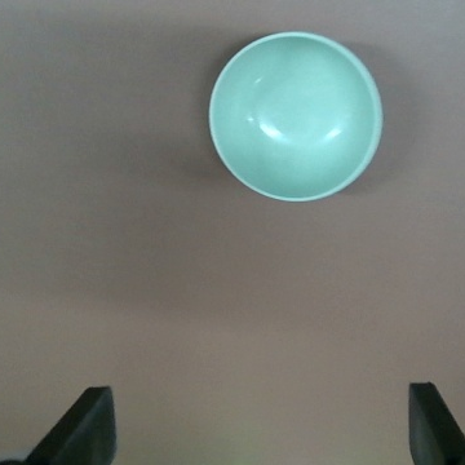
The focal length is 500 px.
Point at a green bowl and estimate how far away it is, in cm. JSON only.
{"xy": [295, 103], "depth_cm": 42.5}
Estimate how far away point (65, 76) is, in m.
0.450
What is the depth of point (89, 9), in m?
0.425
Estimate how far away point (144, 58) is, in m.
0.437
